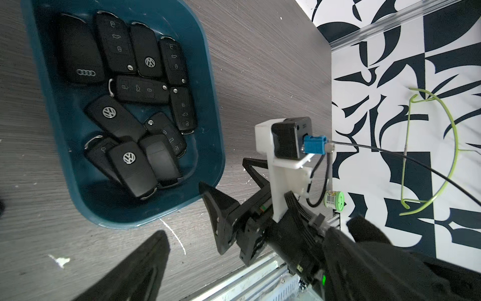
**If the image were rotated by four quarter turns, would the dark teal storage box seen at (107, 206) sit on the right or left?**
left

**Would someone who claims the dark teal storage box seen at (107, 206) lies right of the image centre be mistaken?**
yes

